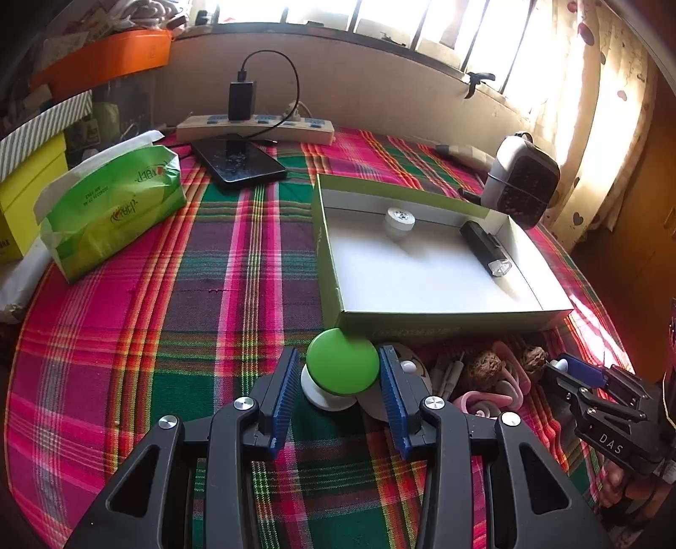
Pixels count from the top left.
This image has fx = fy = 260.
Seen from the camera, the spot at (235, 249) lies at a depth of 7 inches.
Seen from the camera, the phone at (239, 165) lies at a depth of 10 inches.
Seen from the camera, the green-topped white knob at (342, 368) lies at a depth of 4 inches.
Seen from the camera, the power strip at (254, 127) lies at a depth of 13 inches.
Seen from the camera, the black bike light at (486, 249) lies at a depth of 9 inches.
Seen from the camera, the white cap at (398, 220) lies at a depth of 8 inches.
